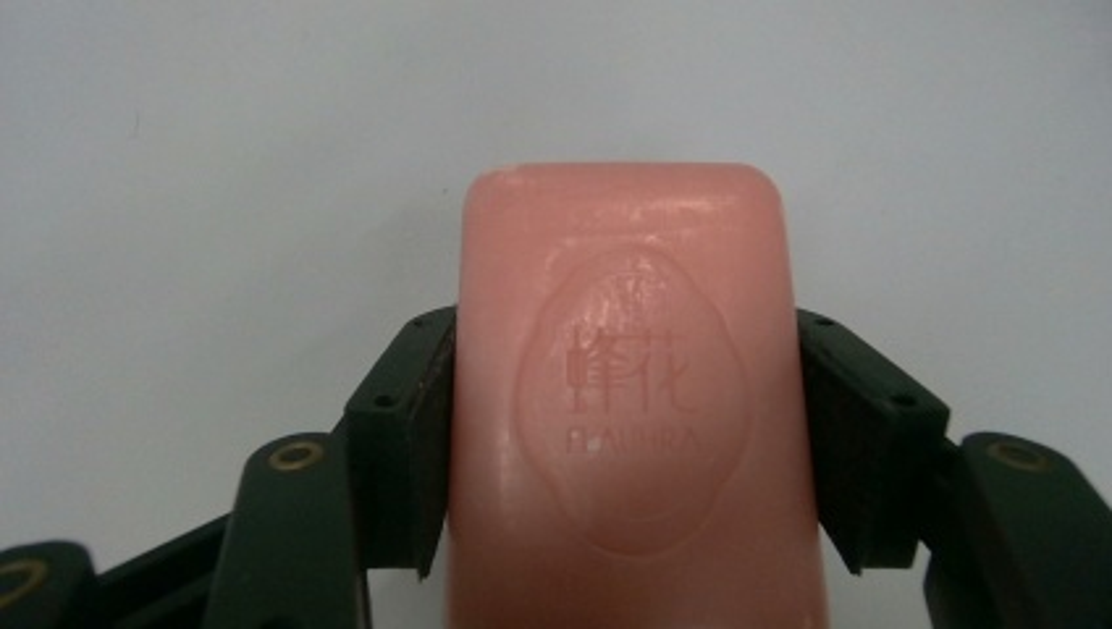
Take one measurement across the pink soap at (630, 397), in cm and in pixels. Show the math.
Actual size ≈ 4.9 cm
Endpoints: (457, 397), (801, 397)
Size in pixels = 801 - 457 = 344 px
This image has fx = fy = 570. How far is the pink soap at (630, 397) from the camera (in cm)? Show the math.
Depth = focal length × actual size / size in pixels = 570 × 4.9 / 344 = 8.1 cm
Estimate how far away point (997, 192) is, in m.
0.135
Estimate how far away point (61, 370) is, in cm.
12.5
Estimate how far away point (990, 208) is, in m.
0.134
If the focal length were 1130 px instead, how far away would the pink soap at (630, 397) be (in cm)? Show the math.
Depth = focal length × actual size / size in pixels = 1130 × 4.9 / 344 = 16.1 cm
